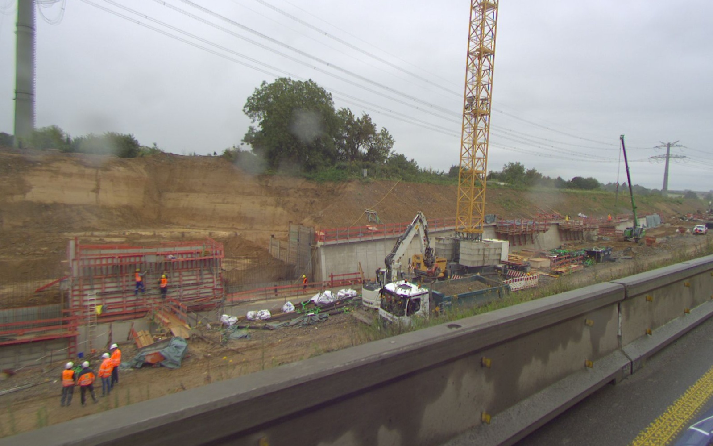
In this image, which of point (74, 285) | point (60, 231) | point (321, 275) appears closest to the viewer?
point (74, 285)

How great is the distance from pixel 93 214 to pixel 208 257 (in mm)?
22369

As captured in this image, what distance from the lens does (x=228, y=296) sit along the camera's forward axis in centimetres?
3747

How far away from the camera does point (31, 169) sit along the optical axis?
162 ft

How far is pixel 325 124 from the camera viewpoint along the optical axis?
2665 inches

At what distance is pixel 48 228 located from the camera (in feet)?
148

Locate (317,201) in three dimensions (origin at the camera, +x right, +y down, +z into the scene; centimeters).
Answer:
(-520, -282, 5872)

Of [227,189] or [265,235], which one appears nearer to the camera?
[265,235]

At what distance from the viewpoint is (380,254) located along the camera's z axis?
46559mm

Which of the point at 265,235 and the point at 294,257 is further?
the point at 265,235

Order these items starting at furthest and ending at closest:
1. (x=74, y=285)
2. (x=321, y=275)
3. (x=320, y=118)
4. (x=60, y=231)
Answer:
(x=320, y=118) > (x=60, y=231) > (x=321, y=275) > (x=74, y=285)

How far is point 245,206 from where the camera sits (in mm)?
57533

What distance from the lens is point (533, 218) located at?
221 ft

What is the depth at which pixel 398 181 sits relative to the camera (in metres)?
63.6

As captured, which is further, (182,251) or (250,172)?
(250,172)

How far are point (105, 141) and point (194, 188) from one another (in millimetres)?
23010

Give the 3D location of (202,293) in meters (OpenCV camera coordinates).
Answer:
(-11.99, 5.24, 34.45)

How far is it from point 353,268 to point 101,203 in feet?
99.2

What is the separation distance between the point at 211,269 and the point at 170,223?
77.2 feet

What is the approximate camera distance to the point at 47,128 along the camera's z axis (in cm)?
6014

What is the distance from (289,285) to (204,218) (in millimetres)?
23304

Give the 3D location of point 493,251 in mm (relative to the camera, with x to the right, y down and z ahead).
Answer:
(11625, 2322, 37873)

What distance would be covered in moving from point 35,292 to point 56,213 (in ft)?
53.2
